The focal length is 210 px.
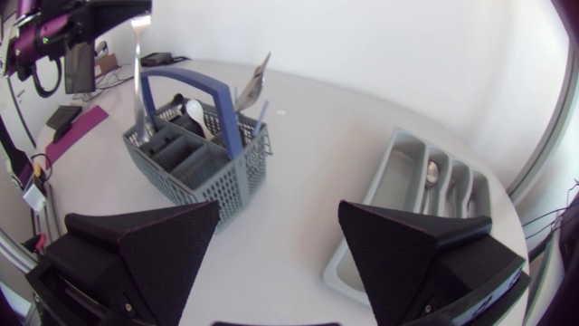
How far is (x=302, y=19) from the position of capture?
0.61 metres

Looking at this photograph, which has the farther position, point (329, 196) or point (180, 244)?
point (329, 196)

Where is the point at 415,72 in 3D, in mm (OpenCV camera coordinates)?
(432, -257, 522)

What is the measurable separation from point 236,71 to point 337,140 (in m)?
0.55

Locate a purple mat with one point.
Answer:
(77,122)

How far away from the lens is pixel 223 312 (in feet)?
0.65

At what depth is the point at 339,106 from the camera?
583 millimetres

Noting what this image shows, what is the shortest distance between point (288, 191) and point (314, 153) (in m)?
0.12

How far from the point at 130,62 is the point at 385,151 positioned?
6.796 feet

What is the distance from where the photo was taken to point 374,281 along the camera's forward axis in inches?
2.53

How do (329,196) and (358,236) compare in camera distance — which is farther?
(329,196)

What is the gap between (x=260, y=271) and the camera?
0.25m

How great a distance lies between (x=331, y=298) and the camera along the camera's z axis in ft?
0.71

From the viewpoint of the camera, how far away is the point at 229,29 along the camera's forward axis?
774 mm

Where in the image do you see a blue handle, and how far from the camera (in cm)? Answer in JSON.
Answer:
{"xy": [217, 103], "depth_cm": 20.1}

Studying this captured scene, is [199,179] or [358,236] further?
[199,179]

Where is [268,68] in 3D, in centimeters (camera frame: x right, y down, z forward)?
(-5.4, -35.2, 80.8)

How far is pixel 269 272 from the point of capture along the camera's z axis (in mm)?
249

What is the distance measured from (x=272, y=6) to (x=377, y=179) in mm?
693
